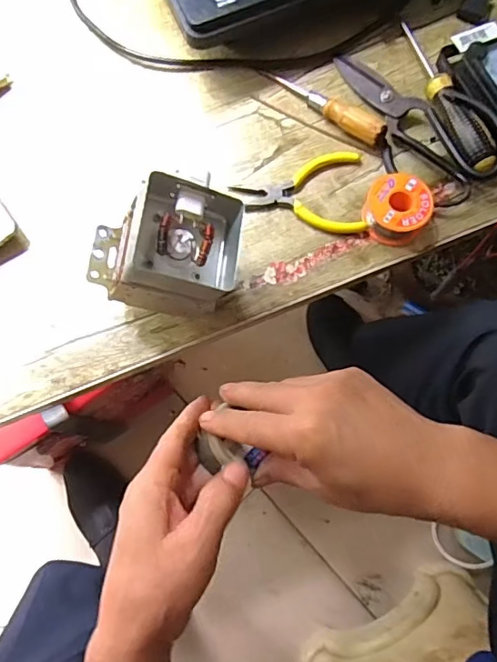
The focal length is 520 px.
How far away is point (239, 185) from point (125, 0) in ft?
0.82

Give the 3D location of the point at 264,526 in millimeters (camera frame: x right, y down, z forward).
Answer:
(26, 318, 840)

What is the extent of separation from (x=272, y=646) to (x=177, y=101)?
2.516 ft

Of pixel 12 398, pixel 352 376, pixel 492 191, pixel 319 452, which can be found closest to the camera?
pixel 319 452

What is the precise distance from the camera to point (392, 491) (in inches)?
12.08

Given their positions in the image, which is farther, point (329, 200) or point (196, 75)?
point (196, 75)

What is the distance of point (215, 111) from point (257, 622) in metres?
0.73

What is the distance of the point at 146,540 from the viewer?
1.011 feet

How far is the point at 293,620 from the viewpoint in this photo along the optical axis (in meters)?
0.80

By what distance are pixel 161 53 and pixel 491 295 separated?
1.927 ft

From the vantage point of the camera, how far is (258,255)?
45.4 cm

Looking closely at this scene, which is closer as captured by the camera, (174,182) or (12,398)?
(174,182)

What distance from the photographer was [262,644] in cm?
78.8

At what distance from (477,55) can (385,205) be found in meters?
0.17

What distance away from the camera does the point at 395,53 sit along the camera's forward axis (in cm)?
51.5

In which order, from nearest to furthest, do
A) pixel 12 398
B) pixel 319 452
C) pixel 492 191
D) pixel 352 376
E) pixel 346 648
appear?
pixel 319 452
pixel 352 376
pixel 12 398
pixel 492 191
pixel 346 648

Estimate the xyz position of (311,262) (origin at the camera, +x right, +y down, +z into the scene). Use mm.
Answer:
(55, -60, 452)

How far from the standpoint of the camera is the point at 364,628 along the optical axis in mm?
716

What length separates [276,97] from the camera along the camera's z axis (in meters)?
0.50

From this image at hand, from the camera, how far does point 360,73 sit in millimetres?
498

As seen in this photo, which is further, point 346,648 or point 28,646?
point 346,648

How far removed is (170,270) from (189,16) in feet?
0.80

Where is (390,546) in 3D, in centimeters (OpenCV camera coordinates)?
(22.5, 34.4, 82.4)
